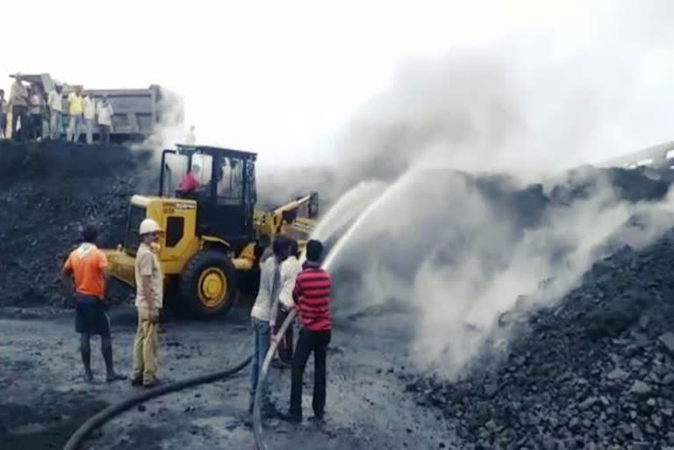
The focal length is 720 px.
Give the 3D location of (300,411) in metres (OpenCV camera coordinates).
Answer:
(-0.41, 2.09, 8.07)

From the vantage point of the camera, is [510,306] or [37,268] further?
[37,268]

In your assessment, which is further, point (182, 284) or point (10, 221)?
point (10, 221)

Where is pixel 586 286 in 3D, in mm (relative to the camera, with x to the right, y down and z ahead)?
(3550, 880, 10242)

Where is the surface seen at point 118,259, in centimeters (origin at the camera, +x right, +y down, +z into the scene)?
(-413, 65, 1359)

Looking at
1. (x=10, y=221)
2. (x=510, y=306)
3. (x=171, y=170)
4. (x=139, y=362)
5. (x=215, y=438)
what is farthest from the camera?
(x=10, y=221)

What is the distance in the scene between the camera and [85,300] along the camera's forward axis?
29.0 ft

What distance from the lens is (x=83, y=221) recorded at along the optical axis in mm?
17922

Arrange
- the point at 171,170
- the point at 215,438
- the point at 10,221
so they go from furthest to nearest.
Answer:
the point at 10,221 > the point at 171,170 > the point at 215,438

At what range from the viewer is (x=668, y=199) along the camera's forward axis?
55.7 ft

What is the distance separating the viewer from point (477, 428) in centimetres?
838

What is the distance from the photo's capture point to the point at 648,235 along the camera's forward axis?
11.7 meters

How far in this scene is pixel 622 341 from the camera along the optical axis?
846 cm

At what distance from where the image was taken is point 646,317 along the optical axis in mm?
8602

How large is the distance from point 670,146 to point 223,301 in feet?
45.4

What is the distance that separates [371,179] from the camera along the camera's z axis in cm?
1975

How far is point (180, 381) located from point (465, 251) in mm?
9441

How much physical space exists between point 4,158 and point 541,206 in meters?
14.0

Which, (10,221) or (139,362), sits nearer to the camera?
(139,362)

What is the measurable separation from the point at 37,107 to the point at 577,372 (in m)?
18.1

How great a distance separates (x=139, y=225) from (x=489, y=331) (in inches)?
271

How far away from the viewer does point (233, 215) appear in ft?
47.0

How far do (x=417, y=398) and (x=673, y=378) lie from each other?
3223 mm
